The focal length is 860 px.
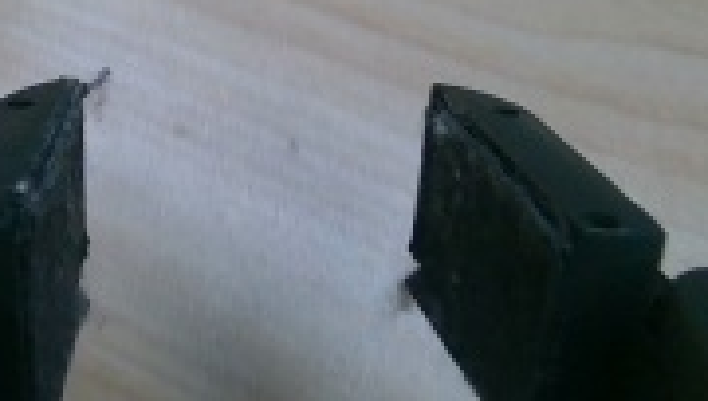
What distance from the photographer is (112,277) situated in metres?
0.136

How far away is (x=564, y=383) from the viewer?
0.084 meters

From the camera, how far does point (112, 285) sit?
136 mm

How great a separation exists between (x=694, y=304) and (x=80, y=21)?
0.382ft

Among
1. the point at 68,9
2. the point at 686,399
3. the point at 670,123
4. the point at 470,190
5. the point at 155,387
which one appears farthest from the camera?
the point at 670,123

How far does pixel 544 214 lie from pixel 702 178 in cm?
9.9

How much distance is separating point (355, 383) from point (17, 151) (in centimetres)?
7.5

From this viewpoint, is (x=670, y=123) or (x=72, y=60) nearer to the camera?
(x=72, y=60)

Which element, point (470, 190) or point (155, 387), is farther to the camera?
point (155, 387)

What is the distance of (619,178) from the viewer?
16.6 cm

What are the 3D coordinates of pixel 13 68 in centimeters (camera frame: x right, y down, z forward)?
(-6.1, -2.4, 14.5)

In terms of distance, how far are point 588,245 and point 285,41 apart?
0.313 feet

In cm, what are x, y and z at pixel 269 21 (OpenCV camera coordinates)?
(-1.6, -3.4, 16.2)

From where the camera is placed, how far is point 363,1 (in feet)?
0.554

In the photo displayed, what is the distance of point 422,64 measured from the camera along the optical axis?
0.546ft

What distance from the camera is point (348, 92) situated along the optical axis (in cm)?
16.0

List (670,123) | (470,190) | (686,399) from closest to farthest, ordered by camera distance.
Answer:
(686,399) < (470,190) < (670,123)

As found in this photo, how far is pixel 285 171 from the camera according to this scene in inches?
5.95

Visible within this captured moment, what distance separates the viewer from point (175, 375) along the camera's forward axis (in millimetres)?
133

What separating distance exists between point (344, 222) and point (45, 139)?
72mm

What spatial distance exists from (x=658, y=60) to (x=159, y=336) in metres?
0.112

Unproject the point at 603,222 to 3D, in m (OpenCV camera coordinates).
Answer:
(0.021, 0.002, 0.081)
